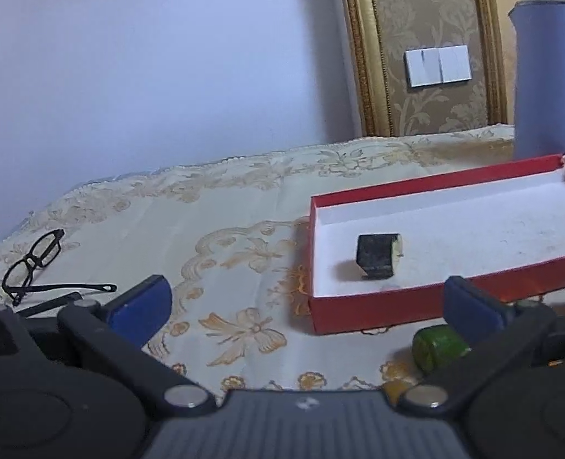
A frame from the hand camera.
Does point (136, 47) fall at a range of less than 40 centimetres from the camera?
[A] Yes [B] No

[B]

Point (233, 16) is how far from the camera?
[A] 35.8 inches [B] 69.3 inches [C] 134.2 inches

[A]

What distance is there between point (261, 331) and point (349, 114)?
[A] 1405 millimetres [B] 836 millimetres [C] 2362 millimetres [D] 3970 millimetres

[B]

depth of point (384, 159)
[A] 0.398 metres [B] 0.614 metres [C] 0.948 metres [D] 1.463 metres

[B]

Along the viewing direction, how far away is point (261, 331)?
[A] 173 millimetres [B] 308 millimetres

[B]

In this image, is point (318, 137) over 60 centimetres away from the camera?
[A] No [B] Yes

[B]

